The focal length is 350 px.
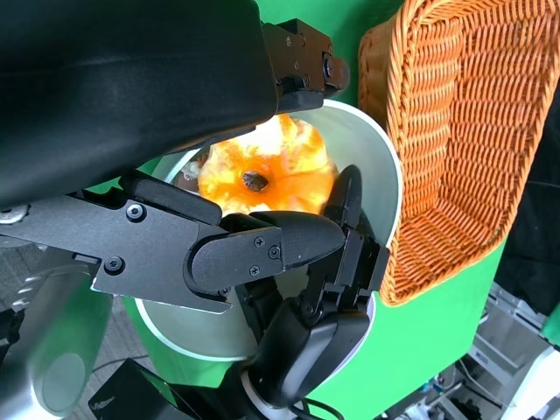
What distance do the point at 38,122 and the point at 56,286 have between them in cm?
44.5

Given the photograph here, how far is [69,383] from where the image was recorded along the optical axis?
36.3 cm

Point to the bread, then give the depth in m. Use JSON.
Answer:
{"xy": [267, 171], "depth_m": 0.254}

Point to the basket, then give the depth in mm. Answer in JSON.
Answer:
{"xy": [455, 131], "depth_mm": 376}

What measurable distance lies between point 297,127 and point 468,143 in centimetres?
23.4

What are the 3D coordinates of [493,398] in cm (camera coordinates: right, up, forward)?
(169.8, -153.8, 278.9)

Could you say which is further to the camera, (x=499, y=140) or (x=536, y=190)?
(x=536, y=190)

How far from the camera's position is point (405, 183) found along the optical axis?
379mm

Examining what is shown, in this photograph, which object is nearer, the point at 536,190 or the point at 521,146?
the point at 521,146

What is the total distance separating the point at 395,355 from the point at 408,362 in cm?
6.1

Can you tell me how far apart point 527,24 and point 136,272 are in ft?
1.209

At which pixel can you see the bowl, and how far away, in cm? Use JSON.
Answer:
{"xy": [385, 175], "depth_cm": 25.9}

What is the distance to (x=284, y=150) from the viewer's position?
24.4 centimetres

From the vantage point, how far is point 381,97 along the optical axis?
0.877 ft

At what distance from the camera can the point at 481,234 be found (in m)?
0.400

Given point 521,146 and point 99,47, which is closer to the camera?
point 99,47

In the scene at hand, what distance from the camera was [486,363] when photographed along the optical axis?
1197 millimetres

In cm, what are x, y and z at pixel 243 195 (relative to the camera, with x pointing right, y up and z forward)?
(-3.1, 1.1, 25.7)

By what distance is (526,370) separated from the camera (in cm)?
102.9

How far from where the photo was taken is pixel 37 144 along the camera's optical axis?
60 millimetres
